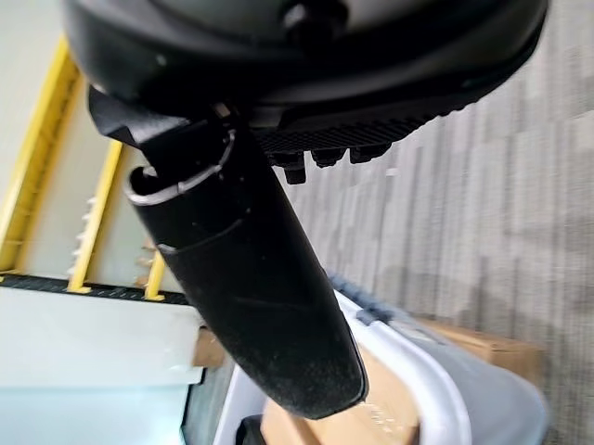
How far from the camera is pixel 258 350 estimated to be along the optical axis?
0.236 ft

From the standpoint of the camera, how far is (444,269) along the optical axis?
73.7cm

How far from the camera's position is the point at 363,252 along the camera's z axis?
103.9cm

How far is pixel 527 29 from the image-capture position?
0.167 ft

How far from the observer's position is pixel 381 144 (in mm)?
92

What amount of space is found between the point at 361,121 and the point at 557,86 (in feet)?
2.720

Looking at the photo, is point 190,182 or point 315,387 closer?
point 190,182

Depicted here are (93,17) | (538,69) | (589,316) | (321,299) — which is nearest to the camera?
(93,17)

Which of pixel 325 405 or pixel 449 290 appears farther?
pixel 449 290

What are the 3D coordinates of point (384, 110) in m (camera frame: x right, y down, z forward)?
(0.020, -0.027, 0.062)

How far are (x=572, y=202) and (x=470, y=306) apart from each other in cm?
28.8

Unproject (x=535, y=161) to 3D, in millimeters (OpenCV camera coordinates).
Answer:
(524, -151, 614)

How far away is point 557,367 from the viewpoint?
0.490 m

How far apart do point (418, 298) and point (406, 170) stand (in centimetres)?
43.7

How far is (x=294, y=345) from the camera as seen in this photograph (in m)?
0.073

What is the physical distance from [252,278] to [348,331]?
0.038m

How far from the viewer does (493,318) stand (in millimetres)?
604

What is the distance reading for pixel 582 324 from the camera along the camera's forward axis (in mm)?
476

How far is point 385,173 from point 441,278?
0.459 m

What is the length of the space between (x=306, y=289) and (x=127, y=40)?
58mm

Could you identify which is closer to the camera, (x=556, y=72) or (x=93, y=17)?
(x=93, y=17)

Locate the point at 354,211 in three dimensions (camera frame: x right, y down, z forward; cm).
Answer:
(24.0, -7.9, 116.2)

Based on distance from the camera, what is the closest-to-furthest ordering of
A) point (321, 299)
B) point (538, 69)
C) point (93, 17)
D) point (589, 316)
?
point (93, 17) → point (321, 299) → point (589, 316) → point (538, 69)
